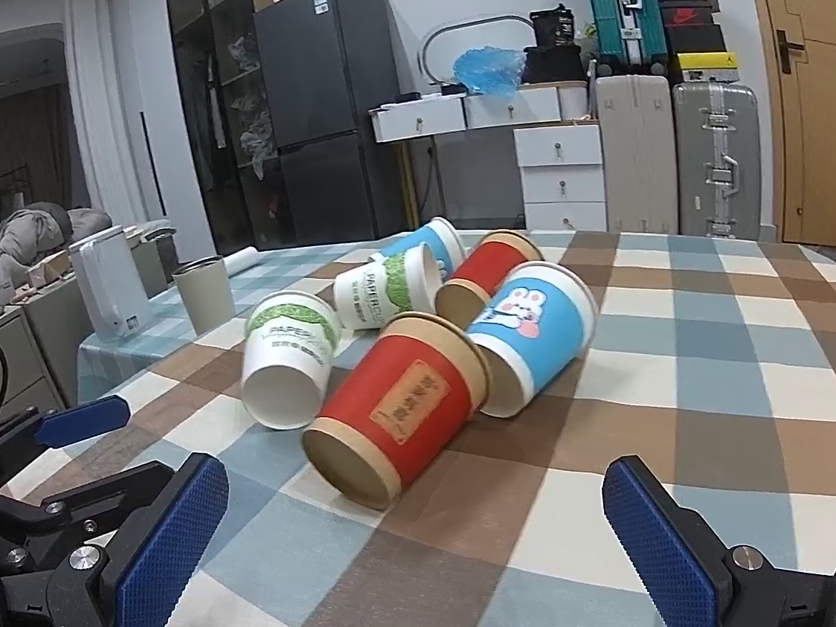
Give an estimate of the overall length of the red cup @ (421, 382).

My estimate is 10 cm.

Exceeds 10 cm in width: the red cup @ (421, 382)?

no

